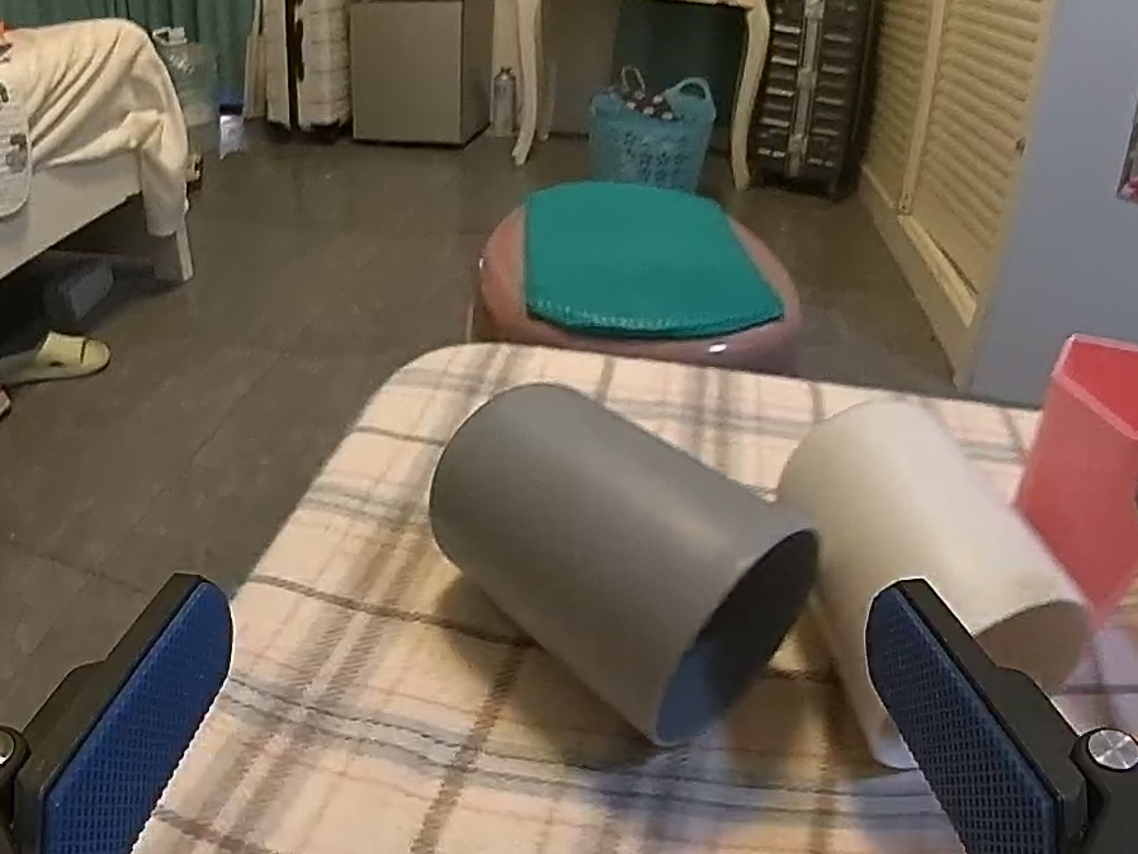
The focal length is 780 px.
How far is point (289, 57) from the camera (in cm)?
251.0
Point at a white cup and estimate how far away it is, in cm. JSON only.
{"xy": [931, 548], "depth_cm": 18.1}
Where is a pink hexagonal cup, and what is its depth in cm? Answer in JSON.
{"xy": [1103, 473], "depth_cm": 18.7}
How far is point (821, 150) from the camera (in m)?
2.26
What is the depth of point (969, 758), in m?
0.07
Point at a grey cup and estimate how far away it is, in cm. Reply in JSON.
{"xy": [626, 560], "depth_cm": 18.4}
